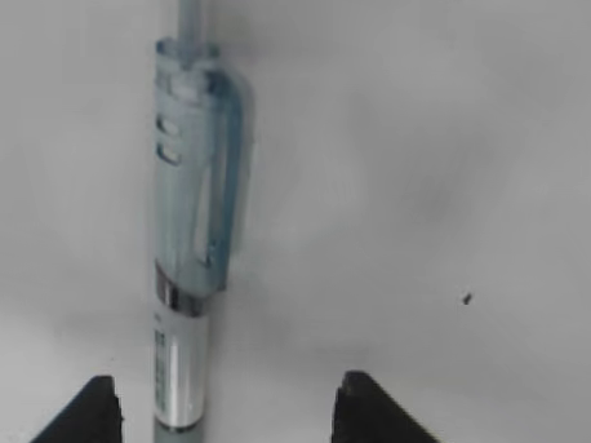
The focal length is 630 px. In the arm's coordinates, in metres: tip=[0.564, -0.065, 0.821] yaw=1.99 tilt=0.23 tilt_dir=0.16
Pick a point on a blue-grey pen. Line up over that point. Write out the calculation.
Blue-grey pen: pixel (196, 96)
Spot straight below the gripper: (227, 311)
Gap right in the image ≈ -0.005 m
Gap up in the image ≈ 0.049 m
Image right, in the arm's axes = (cos(yaw), sin(yaw)) = (cos(1.99), sin(1.99)) = (-0.407, 0.913)
Image up, in the arm's axes = (-sin(yaw), cos(yaw)) = (-0.913, -0.407)
Move = gap right · image right + gap up · image up = -0.005 · (-0.407, 0.913) + 0.049 · (-0.913, -0.407) = (-0.043, -0.025) m
Target = tip + move = (0.564, -0.065) + (-0.043, -0.025) = (0.521, -0.090) m
Distance to move = √((-0.043)² + (-0.025)²) = 0.050 m
Lined up already (within 0.02 m)? 0.050 ≥ 0.02, so no
